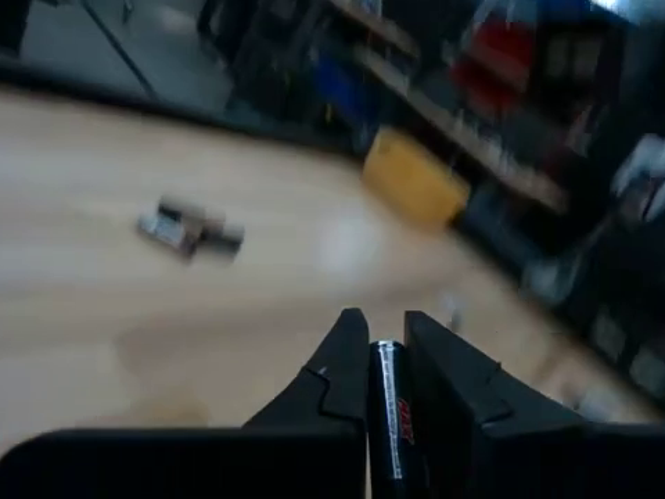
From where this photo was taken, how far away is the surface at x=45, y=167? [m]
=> Its depth is about 0.304 m.
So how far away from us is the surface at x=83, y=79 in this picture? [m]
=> Looks like 0.397 m.
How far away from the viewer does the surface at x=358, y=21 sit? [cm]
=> Estimated at 351.0 cm.
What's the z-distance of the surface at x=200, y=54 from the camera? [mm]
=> Maybe 3784 mm.
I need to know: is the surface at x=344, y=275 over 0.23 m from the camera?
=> yes
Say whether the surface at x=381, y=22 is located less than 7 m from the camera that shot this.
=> yes
